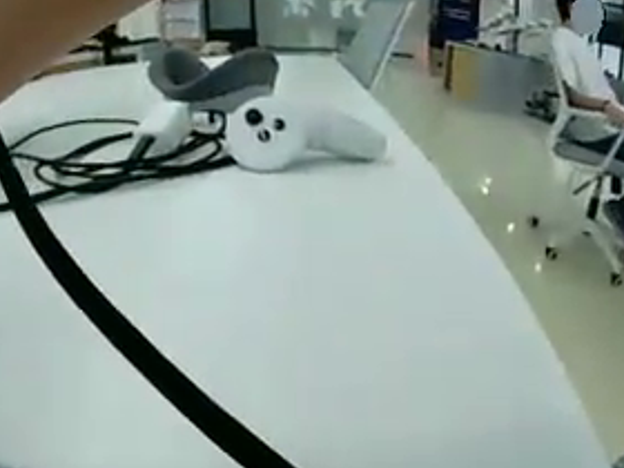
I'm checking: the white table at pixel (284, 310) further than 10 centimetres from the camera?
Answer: Yes.
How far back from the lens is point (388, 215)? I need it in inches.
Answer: ~12.7 inches.
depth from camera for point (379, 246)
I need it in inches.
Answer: ~11.1 inches.
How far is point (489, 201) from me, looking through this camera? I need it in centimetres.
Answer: ~260.7 centimetres.
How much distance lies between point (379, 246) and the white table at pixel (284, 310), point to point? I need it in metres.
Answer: ~0.089 metres.
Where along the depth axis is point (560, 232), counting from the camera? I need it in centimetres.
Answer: ~228.6 centimetres.
